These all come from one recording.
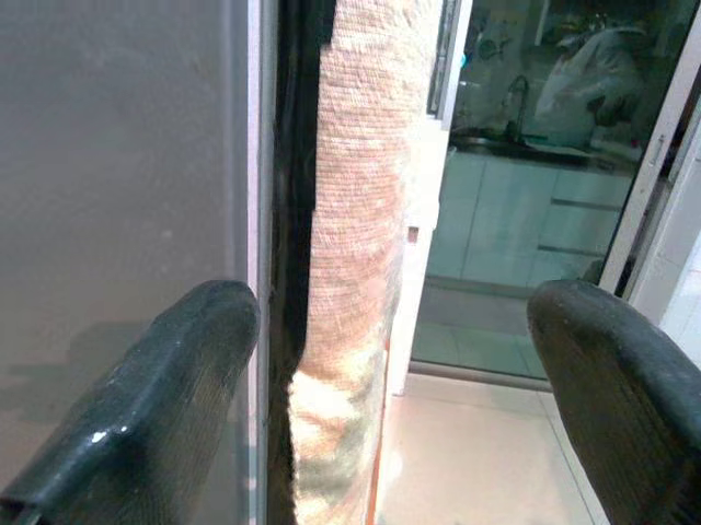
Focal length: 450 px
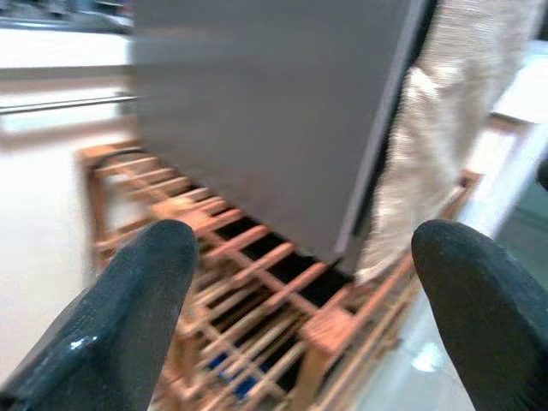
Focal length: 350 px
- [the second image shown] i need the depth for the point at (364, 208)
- about 332 mm
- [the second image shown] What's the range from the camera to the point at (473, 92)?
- about 331 mm
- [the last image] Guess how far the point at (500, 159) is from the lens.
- about 681 mm
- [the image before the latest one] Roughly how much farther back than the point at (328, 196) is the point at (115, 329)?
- about 20 mm
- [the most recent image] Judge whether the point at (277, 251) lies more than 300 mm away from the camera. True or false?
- true
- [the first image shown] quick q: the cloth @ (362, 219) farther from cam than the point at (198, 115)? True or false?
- true
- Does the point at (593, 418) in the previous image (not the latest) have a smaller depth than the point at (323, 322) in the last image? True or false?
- true
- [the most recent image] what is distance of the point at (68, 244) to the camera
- about 611 mm
